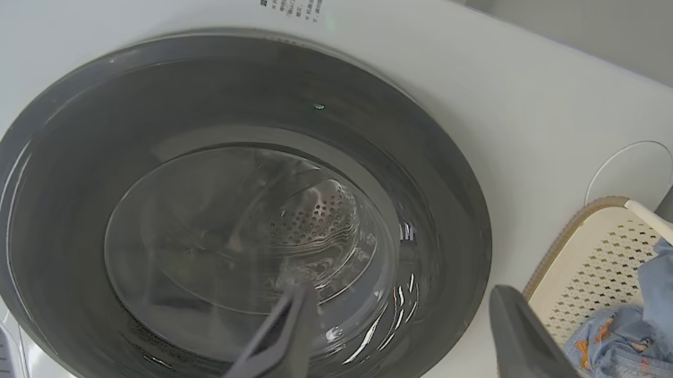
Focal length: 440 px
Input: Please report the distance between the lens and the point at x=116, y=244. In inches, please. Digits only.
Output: 17.9
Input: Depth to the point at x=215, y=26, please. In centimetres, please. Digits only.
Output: 38.5
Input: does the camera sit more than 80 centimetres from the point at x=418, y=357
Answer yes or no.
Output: No
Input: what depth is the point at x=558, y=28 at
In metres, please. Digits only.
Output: 0.830
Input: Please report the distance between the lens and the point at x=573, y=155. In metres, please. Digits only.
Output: 0.451
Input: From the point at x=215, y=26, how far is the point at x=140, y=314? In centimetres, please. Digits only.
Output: 31.5
